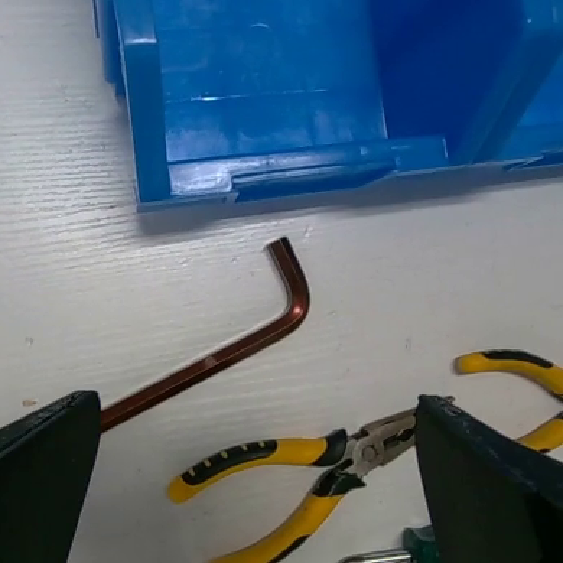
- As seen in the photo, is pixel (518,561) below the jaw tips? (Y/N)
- Y
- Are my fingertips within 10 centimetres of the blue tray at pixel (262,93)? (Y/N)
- N
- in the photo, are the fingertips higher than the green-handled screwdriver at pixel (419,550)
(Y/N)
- Y
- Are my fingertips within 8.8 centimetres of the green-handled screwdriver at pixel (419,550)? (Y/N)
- N
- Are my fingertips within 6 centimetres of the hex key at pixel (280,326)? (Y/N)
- N
